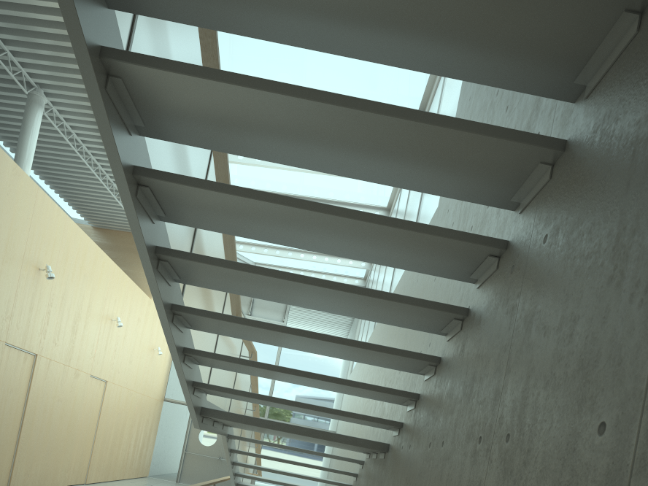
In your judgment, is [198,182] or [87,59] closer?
[87,59]

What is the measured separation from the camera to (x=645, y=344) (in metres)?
1.24

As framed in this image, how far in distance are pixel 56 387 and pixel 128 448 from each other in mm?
4613

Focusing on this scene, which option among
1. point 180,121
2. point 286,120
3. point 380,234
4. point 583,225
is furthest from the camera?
point 380,234

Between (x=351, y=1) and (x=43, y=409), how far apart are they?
8820 mm

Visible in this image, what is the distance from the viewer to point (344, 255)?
9.93ft

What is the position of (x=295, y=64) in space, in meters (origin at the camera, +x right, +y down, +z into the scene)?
(-0.35, -2.05, 8.57)

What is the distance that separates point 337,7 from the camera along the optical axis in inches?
81.2

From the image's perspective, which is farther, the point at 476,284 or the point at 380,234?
the point at 476,284

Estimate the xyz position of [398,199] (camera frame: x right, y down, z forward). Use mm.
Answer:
(1230, -661, 10958)

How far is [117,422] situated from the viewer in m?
12.6

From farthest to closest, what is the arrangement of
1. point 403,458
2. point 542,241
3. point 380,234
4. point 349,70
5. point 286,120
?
point 349,70 > point 403,458 > point 380,234 > point 286,120 > point 542,241

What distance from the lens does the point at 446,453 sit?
2.66m

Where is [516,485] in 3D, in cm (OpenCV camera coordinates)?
(56, 68, 170)

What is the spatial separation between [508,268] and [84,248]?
8903 millimetres

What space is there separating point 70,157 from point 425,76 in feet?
19.3

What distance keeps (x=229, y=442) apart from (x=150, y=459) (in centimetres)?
1015

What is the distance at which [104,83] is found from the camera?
2.30 metres

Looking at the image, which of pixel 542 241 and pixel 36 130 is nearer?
pixel 542 241

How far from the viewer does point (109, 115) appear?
2.37 meters

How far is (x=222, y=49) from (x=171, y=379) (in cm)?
1016

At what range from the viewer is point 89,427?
11071 millimetres

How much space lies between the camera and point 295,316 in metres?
17.0
